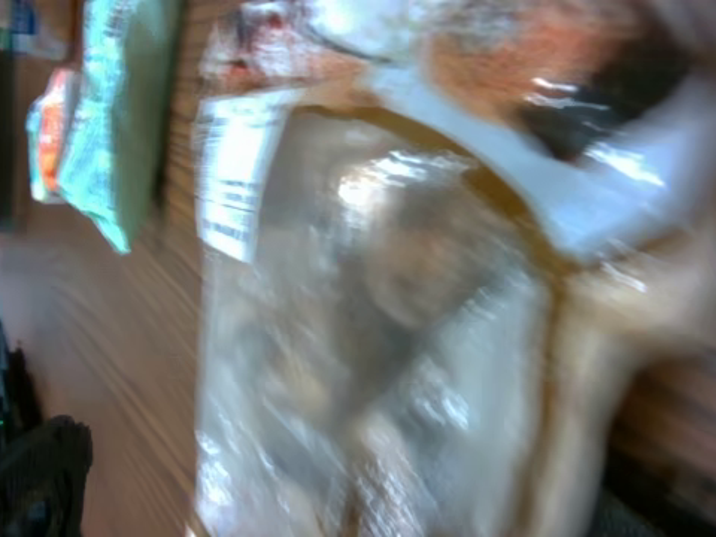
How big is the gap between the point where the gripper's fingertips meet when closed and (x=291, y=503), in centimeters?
2.5

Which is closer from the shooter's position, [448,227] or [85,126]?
[448,227]

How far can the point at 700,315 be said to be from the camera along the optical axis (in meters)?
0.065

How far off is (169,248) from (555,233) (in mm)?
195

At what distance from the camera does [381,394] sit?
0.093m

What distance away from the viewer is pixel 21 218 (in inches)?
22.03

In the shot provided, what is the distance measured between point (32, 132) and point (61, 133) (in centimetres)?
7.9

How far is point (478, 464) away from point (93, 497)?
1.197 feet

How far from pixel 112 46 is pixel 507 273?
213mm

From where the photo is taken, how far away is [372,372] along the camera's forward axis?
3.67 inches

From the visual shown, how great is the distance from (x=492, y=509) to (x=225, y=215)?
8.0cm

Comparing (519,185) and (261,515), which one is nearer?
(519,185)

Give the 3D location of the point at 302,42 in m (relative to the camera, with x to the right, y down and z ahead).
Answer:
(-0.012, -0.049, 0.104)

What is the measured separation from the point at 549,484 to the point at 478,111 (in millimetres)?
58

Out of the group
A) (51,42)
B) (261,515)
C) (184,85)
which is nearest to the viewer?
(261,515)

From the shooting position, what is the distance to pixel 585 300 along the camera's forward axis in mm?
72

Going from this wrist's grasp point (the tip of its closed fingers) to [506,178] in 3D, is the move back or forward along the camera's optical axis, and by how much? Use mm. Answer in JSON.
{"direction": "back", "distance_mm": 21}

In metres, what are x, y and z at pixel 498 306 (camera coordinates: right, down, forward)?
(0.022, 0.006, 0.079)

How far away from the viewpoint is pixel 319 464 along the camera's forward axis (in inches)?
4.04

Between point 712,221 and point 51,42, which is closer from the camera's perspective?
point 712,221

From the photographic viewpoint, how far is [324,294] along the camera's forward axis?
0.094m

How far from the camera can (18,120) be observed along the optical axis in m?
0.554

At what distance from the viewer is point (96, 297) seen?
32.4 centimetres

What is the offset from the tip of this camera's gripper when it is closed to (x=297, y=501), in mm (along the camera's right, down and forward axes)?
(-4, 18, 13)

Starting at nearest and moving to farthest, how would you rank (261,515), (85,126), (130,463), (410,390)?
(410,390)
(261,515)
(85,126)
(130,463)

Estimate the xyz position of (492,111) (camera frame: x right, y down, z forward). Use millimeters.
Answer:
(20, -23, 74)

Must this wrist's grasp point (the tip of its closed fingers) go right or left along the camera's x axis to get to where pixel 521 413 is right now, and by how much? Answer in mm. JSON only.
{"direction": "right", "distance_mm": 35}
